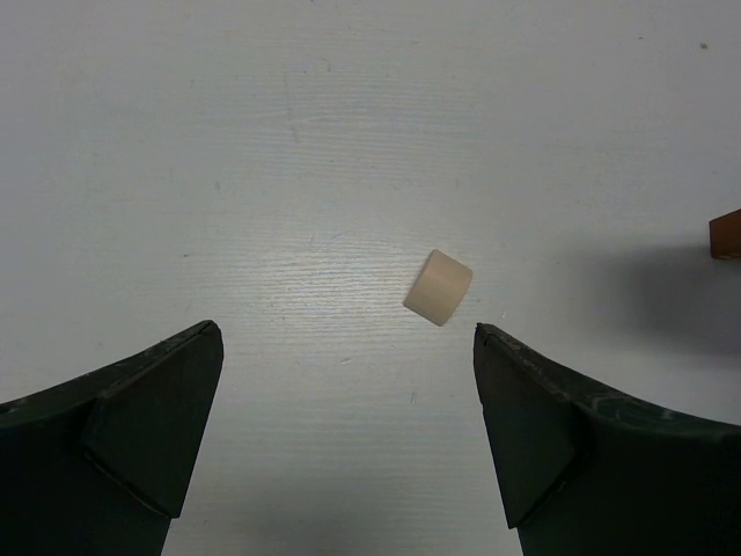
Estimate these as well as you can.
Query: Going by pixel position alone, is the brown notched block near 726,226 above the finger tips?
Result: Yes.
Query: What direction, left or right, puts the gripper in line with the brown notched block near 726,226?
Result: Right!
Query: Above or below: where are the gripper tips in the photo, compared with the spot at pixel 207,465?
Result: The gripper tips appear above the spot at pixel 207,465 in the photo.
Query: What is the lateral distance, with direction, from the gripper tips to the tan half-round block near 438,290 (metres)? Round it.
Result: Around 0.05 m right.
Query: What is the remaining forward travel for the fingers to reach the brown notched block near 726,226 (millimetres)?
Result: Something like 156 mm.
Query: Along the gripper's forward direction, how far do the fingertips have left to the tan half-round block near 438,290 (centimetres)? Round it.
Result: Looks like 10 cm.
